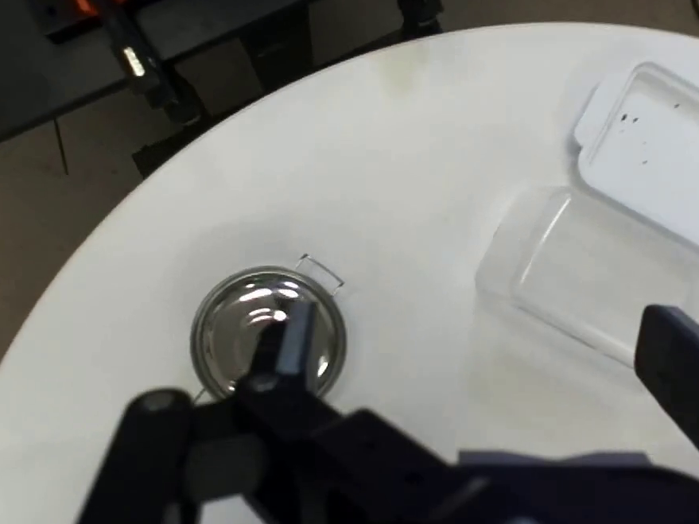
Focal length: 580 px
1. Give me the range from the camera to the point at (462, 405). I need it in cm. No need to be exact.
It's roughly 42 centimetres from the lens.
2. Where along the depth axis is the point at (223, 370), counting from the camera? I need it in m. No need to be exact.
Maybe 0.36 metres.
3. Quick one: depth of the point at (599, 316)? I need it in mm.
I'd estimate 412 millimetres.
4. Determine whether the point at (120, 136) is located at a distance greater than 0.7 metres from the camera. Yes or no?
Yes.
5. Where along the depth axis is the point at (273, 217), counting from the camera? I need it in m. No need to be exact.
Roughly 0.41 metres from the viewpoint.
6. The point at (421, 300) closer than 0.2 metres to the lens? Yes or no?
No.
